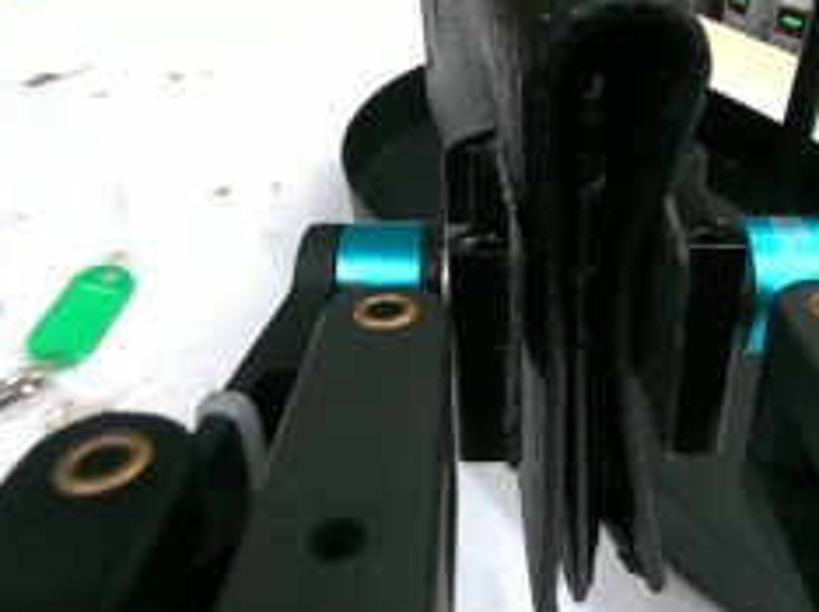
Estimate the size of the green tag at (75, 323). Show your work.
True size ~ 4.5 cm
Opposite edges: (44, 364), (119, 267)
Apparent size = sqrt((119 - 44)**2 + (364 - 267)**2) = 123 px
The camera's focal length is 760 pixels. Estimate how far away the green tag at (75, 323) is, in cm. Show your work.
Distance from the camera = focal length * true size / apparent size = 760 * 4.5 / 123 = 27.8 cm
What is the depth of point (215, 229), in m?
0.31
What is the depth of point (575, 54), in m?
0.08
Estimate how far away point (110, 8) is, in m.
0.48
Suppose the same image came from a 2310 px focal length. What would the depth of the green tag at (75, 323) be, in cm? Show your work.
Distance from the camera = focal length * true size / apparent size = 2310 * 4.5 / 123 = 84.5 cm
